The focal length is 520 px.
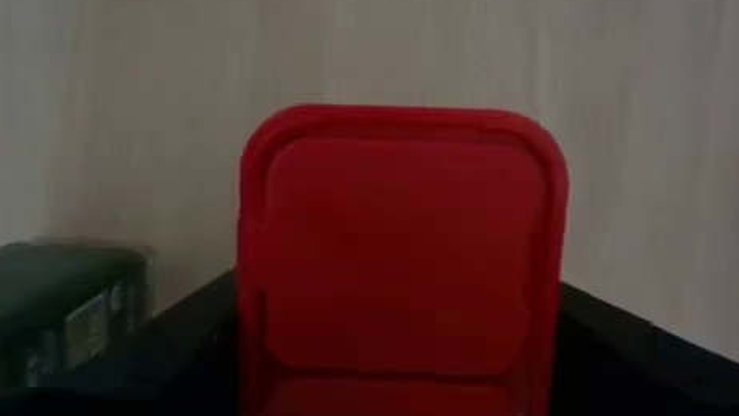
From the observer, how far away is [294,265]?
0.231ft

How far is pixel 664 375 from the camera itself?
6.4 centimetres

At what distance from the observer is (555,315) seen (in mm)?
74

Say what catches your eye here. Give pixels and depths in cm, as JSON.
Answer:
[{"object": "red tin", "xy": [400, 243], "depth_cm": 7.0}, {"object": "dark box", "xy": [13, 307], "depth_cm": 9.2}]

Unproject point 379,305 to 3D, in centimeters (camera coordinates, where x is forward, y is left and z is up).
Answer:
(7.1, -0.1, -1.3)

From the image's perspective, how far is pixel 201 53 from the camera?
0.415ft

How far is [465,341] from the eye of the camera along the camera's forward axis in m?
0.07

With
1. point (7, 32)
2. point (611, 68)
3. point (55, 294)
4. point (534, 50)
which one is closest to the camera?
point (55, 294)

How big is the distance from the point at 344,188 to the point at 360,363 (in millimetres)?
25

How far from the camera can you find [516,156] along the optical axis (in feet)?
0.23

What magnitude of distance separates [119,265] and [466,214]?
0.10 m

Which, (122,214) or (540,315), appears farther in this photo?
(122,214)

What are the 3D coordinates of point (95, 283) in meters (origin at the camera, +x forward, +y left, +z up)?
(0.115, 0.063, -0.017)

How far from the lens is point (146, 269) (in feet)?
0.46

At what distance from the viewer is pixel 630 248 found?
0.20 m

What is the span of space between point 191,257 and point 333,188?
0.268 feet

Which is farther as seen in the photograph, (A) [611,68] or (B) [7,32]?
(A) [611,68]

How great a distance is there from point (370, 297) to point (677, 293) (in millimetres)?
180
